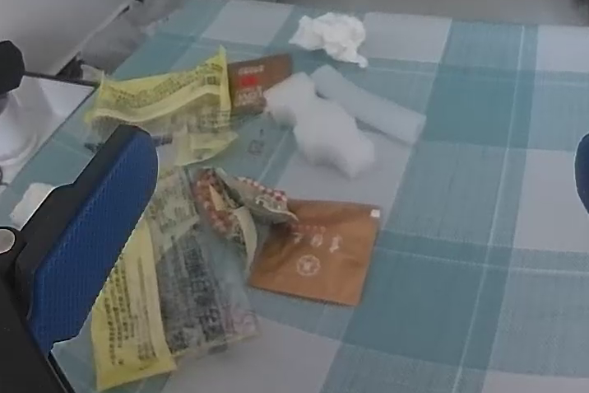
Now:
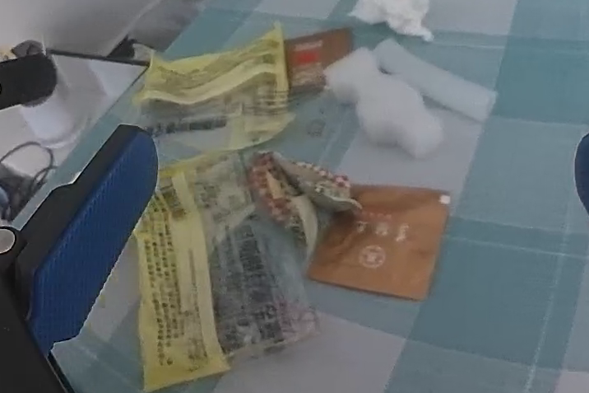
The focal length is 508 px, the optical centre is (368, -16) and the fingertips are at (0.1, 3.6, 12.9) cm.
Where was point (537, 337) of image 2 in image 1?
[463, 341]
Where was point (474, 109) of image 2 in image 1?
[404, 133]
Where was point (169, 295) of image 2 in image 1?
[119, 300]
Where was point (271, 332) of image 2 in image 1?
[215, 334]
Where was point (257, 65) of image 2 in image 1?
[201, 86]
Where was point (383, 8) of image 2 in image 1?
[322, 36]
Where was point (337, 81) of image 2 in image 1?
[276, 103]
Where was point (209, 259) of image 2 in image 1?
[156, 266]
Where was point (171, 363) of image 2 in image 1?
[122, 363]
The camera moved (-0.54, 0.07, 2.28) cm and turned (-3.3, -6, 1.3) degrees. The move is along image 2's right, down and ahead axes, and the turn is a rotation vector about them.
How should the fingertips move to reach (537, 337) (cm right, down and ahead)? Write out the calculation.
Match in image 1: (463, 341)
Lens distortion: too large to triangulate
Depth by eye ≈ 17.4 cm
Right of the camera ≈ 7.4 cm
Down from the camera ≈ 15.4 cm
Offset = (right, down, depth) - fingertips = (7.4, 15.4, 17.4) - (0.1, 3.6, 12.9) = (7.3, 11.8, 4.5) cm
Is that point where the fingertips would close? no
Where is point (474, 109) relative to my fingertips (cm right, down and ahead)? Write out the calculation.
Match in image 1: (404, 133)
Lens distortion: too large to triangulate
Depth by eye ≈ 28.6 cm
Right of the camera ≈ 6.2 cm
Down from the camera ≈ 7.3 cm
Offset = (right, down, depth) - fingertips = (6.2, 7.3, 28.6) - (0.1, 3.6, 12.9) = (6.1, 3.7, 15.7) cm
Is that point where the fingertips would close? no
